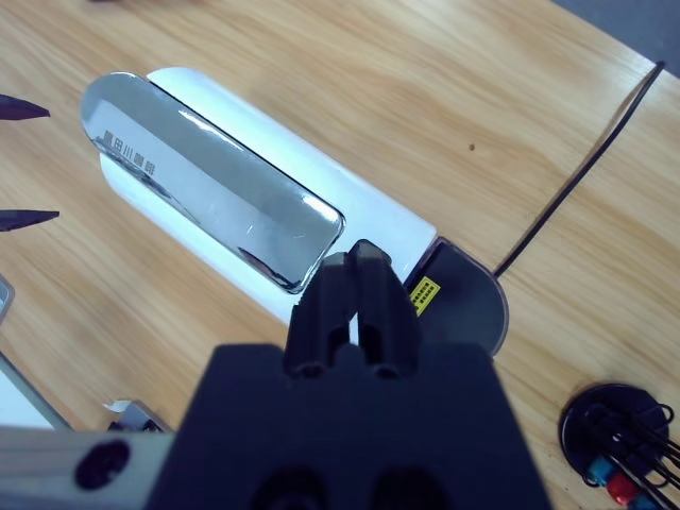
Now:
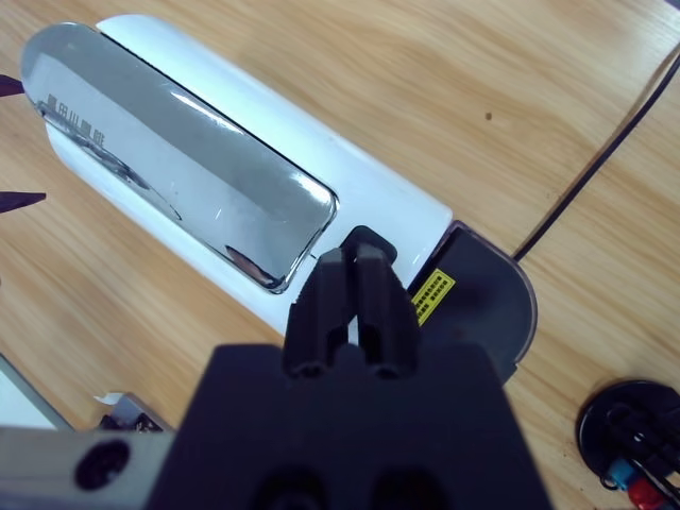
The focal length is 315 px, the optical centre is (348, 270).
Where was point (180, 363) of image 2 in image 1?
[186, 371]
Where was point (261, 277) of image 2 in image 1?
[281, 281]
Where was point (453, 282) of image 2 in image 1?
[438, 287]
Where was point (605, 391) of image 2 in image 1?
[584, 394]
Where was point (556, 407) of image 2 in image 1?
[539, 409]
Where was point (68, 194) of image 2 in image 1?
[87, 213]
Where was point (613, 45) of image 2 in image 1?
[581, 85]
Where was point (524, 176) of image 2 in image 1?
[504, 200]
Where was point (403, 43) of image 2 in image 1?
[396, 83]
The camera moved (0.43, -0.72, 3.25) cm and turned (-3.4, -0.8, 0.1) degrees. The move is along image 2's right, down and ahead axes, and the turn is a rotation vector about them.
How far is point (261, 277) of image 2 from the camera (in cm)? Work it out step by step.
In image 1: (281, 281)
Lens distortion: small
With the camera's turn undone = (281, 281) rotated by (3.4, 0.8, -0.1) degrees = (286, 262)
Shift in x = 286 − 261 = 25 px
Pixels from centre = 286 − 348 = -62 px
Depth = (focal length × move right − pixels from centre × move ahead) ÷ shift = (315 × 0.43 − (-62) × 3.25) ÷ 25 = (135.45 − (-201.5)) ÷ 25 = 336.95 ÷ 25 = 13.5 cm
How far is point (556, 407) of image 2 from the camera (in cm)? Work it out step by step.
In image 1: (539, 409)
Lens distortion: small
With the camera's turn undone = (539, 409) rotated by (3.4, 0.8, -0.1) degrees = (541, 388)
Shift in y = 388 − 407 = -19 px
Pixels from centre = 388 − 270 = 118 px
Depth = (focal length × move down − pixels from centre × move ahead) ÷ shift = (315 × (-0.72) − 118 × 3.25) ÷ (-19) = (-226.8 − 383.5) ÷ (-19) = -610.3 ÷ (-19) = 32.1 cm
